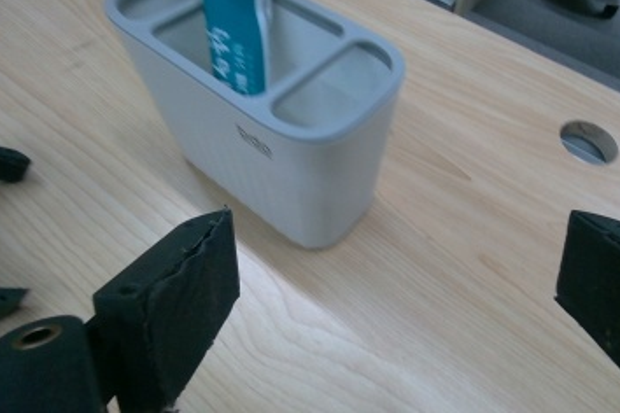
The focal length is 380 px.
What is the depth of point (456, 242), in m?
0.261
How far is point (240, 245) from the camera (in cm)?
24.5
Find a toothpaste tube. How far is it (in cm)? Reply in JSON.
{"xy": [239, 11], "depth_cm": 19.0}
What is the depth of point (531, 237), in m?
0.268
